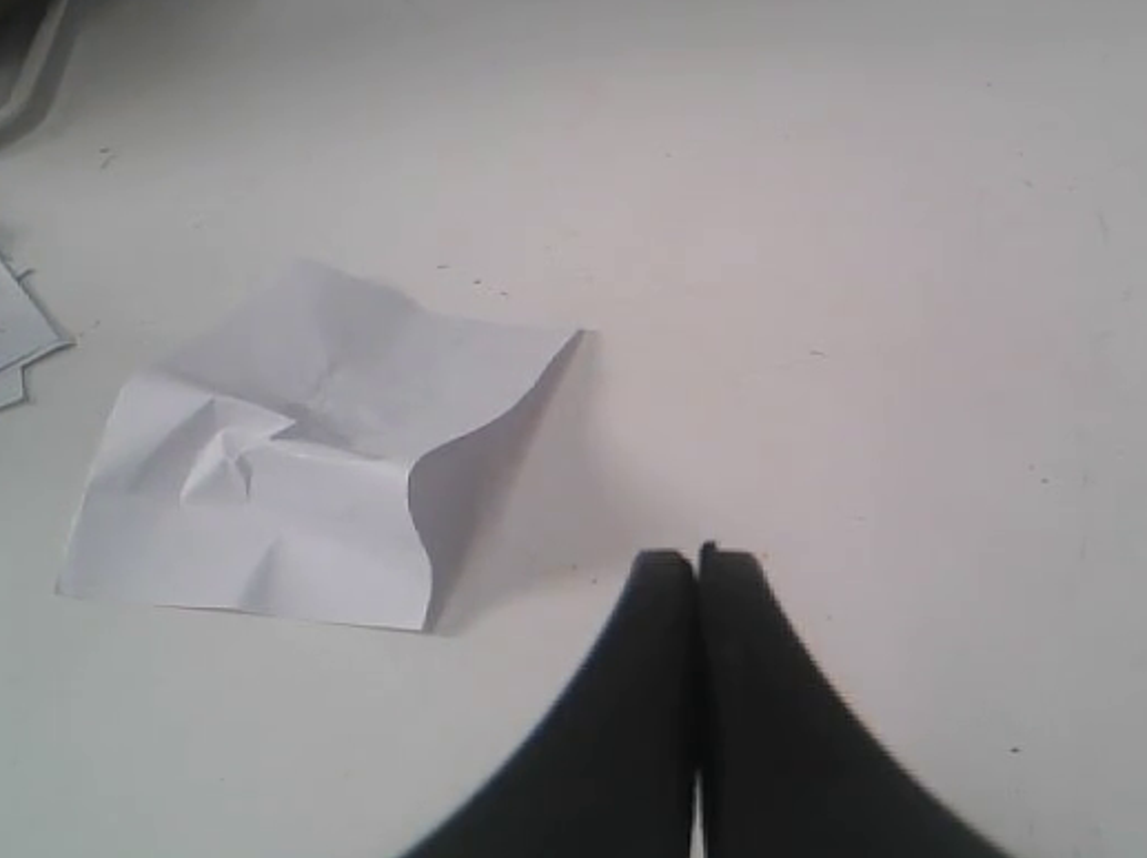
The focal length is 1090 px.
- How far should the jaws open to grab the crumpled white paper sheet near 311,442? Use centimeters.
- 10.9 cm wide.
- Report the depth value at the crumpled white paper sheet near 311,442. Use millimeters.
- Around 290 mm.
